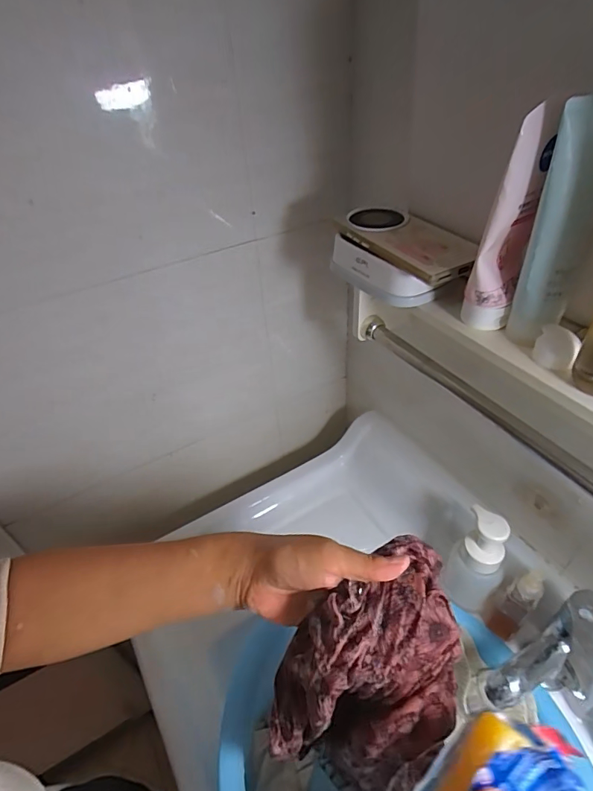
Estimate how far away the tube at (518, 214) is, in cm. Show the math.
Edges: (541, 103), (479, 330)
Real span ≈ 17.8 cm
Span in the image = √((541 - 479)² + (330 - 103)²) = 235 px
Focal length ≈ 430 px
Depth = focal length · real span / span in the image = 430 · 17.8 / 235 = 32.6 cm
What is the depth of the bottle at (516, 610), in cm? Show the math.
Edges: (537, 571), (491, 631)
Real span ≈ 8.9 cm
Span in the image = √((537 - 491)² + (631 - 571)²) = 76 px
Depth = focal length · real span / span in the image = 430 · 8.9 / 76 = 50.4 cm
